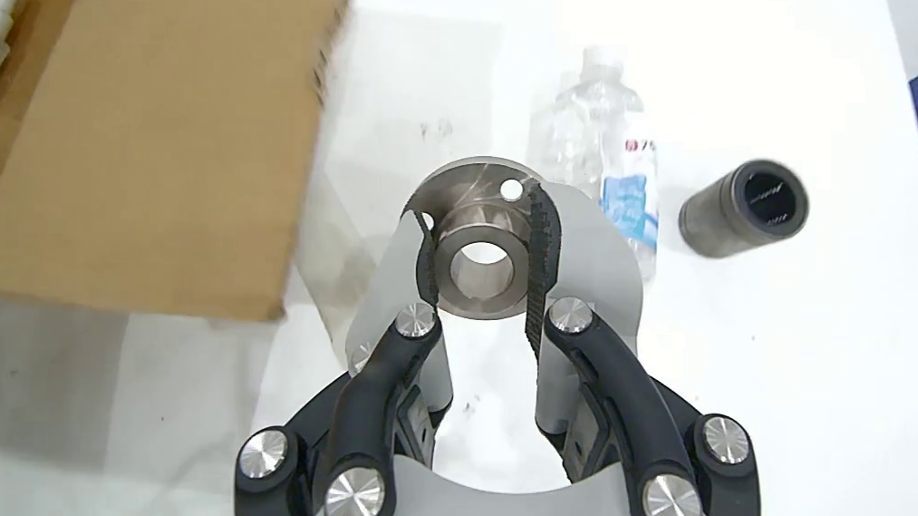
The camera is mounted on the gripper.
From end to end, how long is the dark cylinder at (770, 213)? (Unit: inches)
Approx. 3.3 in
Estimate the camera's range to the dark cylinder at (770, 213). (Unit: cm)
Approx. 27.2 cm
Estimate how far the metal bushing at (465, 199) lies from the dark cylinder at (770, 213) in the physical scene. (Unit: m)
Approx. 0.235 m
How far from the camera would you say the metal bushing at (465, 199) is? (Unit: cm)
Approx. 11.6 cm
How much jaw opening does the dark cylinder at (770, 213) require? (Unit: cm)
Approx. 4.8 cm
